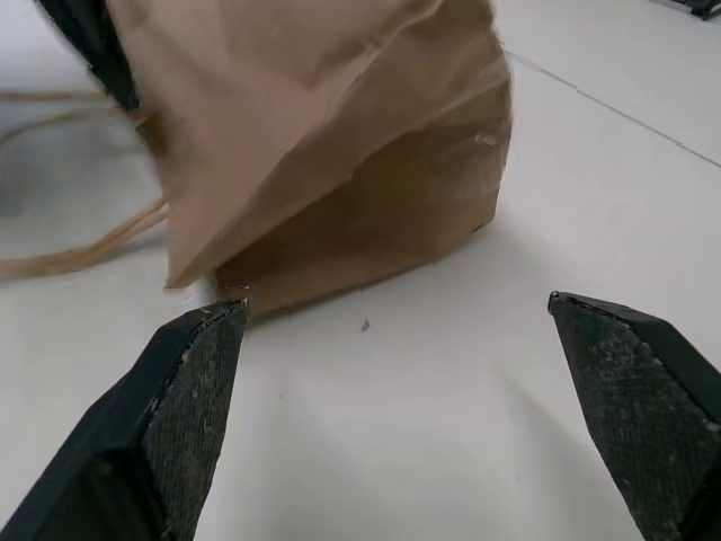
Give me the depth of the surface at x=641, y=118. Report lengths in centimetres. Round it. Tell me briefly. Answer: Looks like 27 cm.
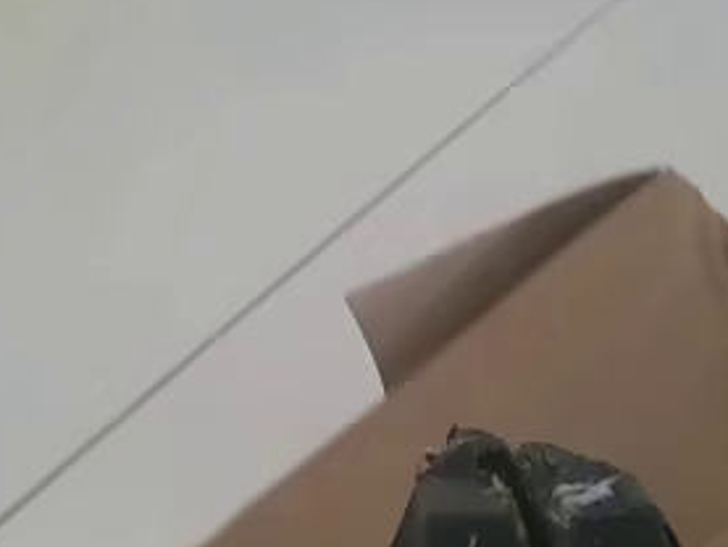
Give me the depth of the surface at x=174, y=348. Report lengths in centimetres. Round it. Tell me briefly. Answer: Looks like 30 cm.
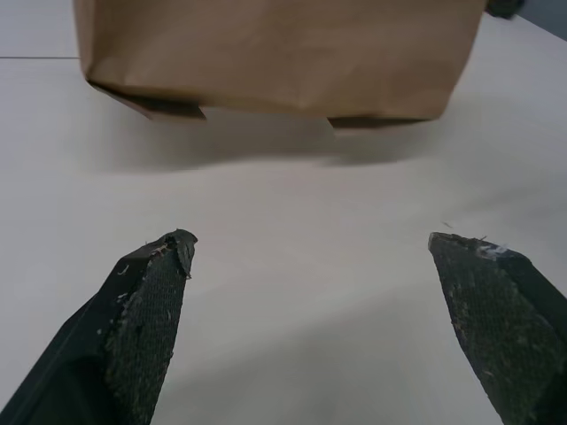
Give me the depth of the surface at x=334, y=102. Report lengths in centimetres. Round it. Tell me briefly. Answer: Looks like 21 cm.
